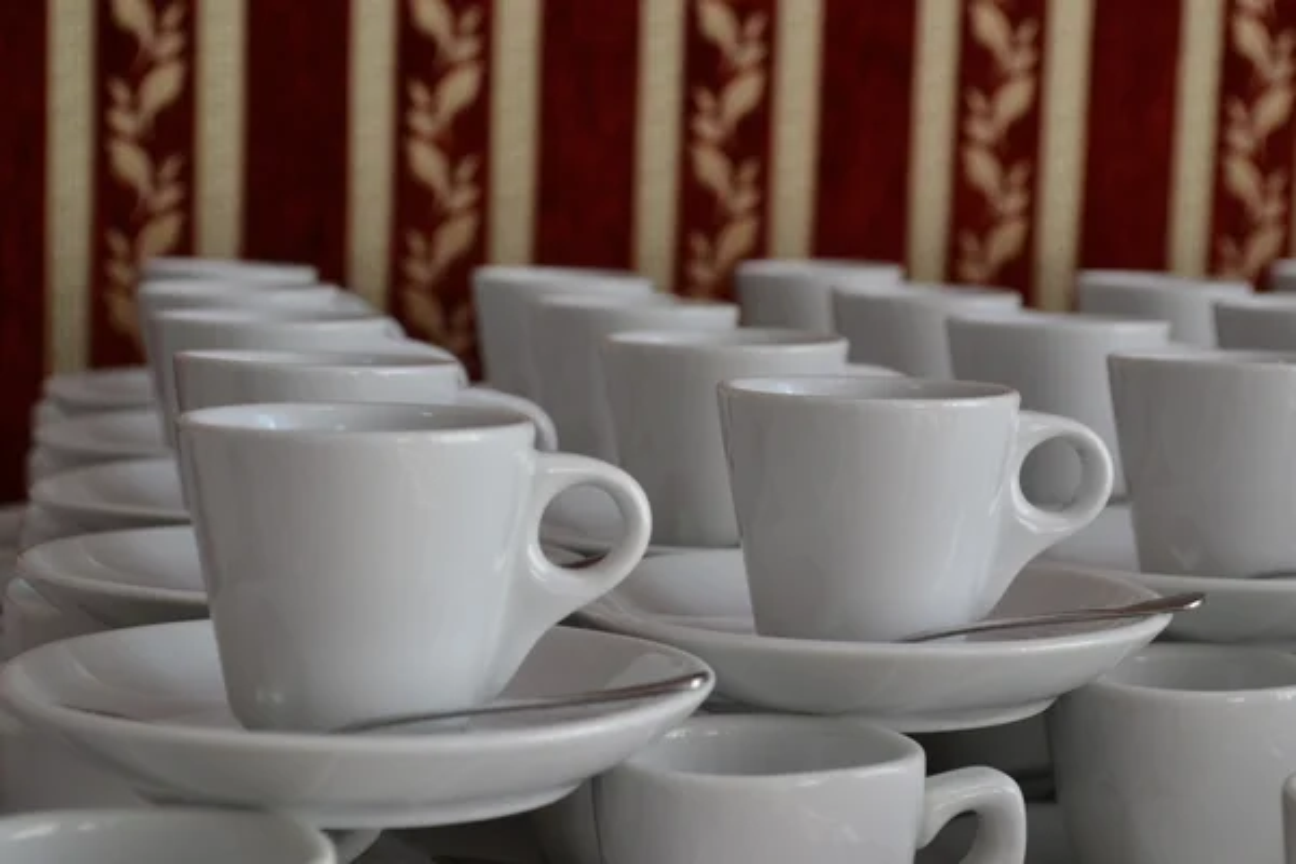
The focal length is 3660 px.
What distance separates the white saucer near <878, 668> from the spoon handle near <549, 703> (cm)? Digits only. 7.2
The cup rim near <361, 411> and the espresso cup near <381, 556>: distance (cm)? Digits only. 5.2
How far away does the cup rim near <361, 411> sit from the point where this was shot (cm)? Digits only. 78.6
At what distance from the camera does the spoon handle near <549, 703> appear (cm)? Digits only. 74.7
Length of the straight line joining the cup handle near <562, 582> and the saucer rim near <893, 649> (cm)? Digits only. 7.2
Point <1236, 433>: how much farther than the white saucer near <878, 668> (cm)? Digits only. 13.7
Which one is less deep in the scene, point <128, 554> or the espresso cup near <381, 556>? espresso cup near <381, 556>
